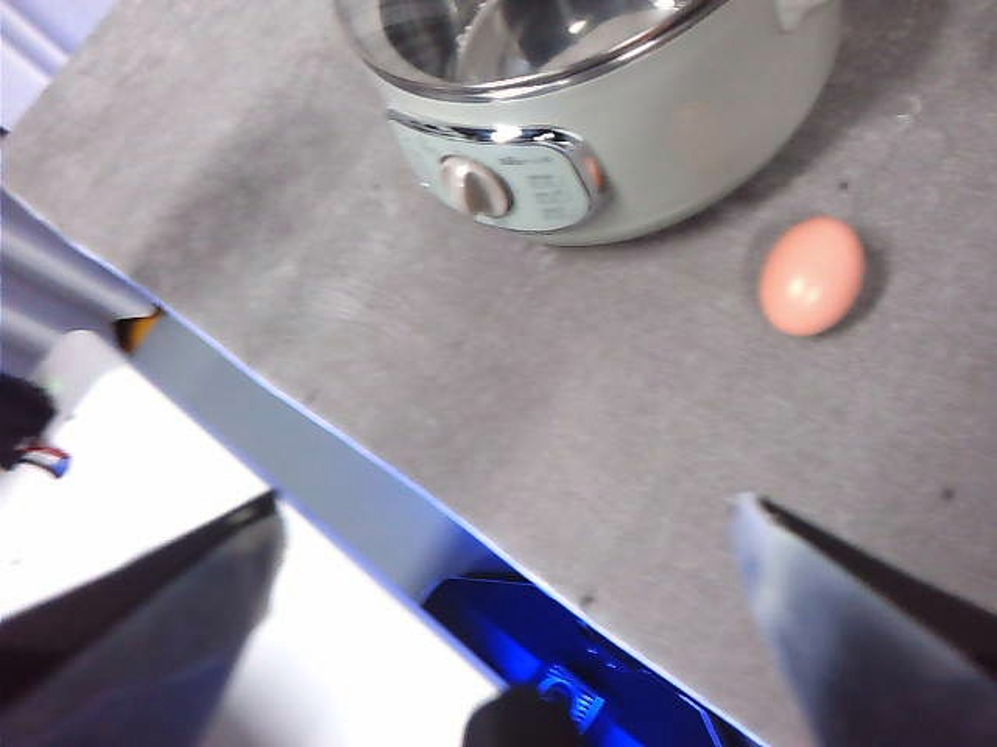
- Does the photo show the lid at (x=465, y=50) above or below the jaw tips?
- In the photo, the lid at (x=465, y=50) is above the jaw tips.
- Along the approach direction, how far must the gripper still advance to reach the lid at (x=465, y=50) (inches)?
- 14.7in or so.
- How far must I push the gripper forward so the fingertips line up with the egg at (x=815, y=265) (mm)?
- About 202mm along the axis.
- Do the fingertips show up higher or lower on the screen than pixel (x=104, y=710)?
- The fingertips are higher in the photo.
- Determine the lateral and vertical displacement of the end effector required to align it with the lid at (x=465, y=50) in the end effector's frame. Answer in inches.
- Move the gripper 1.1in to the left and 4.0in up.
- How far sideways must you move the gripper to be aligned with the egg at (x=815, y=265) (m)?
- Best guess: 0.139m to the right.
